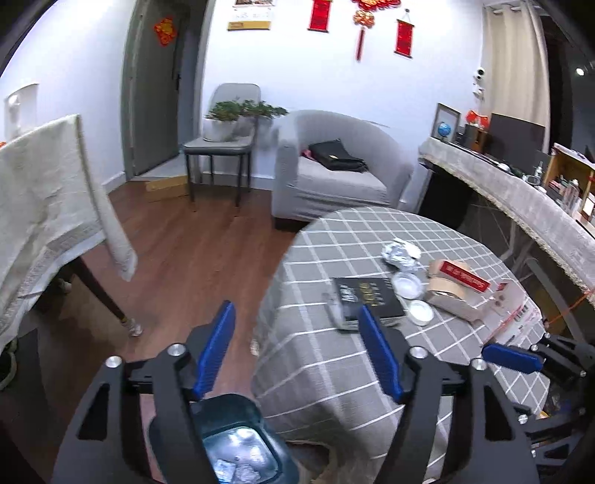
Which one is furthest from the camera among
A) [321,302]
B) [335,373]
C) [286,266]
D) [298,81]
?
[298,81]

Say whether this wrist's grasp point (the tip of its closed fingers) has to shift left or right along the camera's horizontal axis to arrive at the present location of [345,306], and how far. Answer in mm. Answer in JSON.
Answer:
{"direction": "right", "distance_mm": 46}

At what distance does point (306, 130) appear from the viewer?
132.3cm

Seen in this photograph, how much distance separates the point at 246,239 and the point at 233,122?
2.366ft

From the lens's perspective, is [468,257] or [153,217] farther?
[153,217]

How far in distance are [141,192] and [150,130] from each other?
2.800ft

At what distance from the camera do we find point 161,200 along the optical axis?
144.8cm

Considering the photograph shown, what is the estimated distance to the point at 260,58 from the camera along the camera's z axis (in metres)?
1.188

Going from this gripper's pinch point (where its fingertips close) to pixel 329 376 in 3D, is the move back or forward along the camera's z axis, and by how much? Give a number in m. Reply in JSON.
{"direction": "forward", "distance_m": 0.034}

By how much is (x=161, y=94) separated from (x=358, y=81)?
2.015 metres

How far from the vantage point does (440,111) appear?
4.183ft

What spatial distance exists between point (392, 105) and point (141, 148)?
2330 millimetres

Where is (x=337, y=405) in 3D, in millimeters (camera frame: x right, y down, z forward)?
(33, 123, 143)

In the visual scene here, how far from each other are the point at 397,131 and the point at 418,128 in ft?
0.609

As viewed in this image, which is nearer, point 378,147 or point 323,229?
point 323,229

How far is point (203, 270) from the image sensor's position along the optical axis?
37.90 inches

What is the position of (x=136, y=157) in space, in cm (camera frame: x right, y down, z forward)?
(-159.3, -88.9, 175.2)

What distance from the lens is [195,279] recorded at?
912 mm

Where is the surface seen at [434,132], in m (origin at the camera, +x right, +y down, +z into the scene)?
(1.087, -0.888, 1.379)

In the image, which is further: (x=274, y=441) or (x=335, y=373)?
(x=274, y=441)

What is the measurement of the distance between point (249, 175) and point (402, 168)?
108.8 centimetres

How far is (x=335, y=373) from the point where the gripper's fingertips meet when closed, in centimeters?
8.7

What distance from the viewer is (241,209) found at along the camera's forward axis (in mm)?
1452

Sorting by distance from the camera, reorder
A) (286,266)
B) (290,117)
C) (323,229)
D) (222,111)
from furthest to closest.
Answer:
(290,117)
(222,111)
(323,229)
(286,266)

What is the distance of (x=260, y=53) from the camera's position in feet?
3.822

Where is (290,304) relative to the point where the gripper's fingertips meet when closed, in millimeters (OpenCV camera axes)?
(-5, 23, 93)

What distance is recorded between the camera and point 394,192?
1097mm
